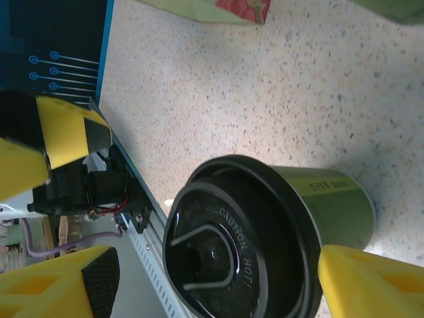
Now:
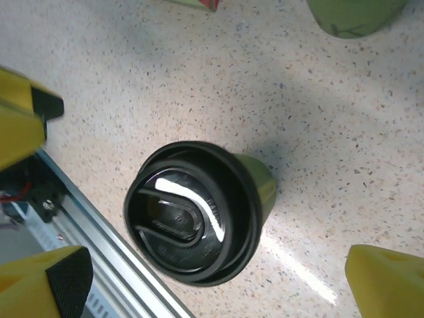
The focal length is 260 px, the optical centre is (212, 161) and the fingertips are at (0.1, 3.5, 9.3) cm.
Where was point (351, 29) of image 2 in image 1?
[417, 15]
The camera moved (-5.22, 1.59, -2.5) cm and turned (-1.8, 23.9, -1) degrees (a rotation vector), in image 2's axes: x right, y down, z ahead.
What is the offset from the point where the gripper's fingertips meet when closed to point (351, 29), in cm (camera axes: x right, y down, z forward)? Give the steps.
Match in image 1: (417, 15)
Lens distortion: small
With the camera's turn undone = (417, 15) rotated by (1.8, -23.9, 1) degrees = (282, 36)
Parallax in x = 282 - 351 = -69 px
Pixels from centre = 282 - 212 = 70 px
Depth = (focal length * move right - pixels from centre * move ahead) / parallax = (260 * (-5.22) - 70 * (-2.5)) / (-69) = (-1357.2 - (-175)) / (-69) = -1182.2 / (-69) = 17.1 cm
Right of the camera = (x - centre x) * depth / focal length = (351 - 212) * 17.1 / 260 = 9.1 cm
Down from the camera = (y - centre y) * depth / focal length = (29 - 161) * 17.1 / 260 = -8.7 cm
Offset = (right, down, depth) - fingertips = (9.1, -8.7, 17.1) - (0.1, 3.5, 9.3) = (9.0, -12.2, 7.8) cm
Between the fingers? no
